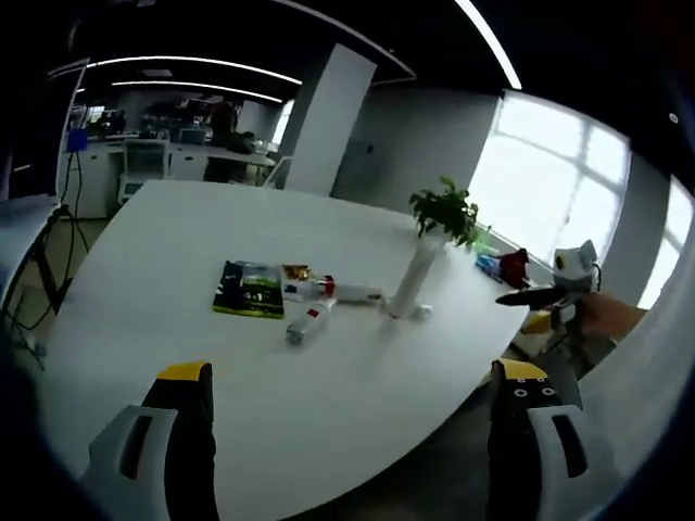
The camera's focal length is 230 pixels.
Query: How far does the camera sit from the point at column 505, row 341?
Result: It's about 49.4 cm away.
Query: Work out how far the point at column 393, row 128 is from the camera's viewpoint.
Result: Estimated at 305.0 cm.
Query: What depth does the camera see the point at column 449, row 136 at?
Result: It's roughly 242.4 cm from the lens.
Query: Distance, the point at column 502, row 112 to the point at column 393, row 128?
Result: ~166.7 cm
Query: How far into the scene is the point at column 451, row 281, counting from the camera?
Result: About 75.7 cm.
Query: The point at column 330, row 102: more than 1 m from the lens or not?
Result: Yes.
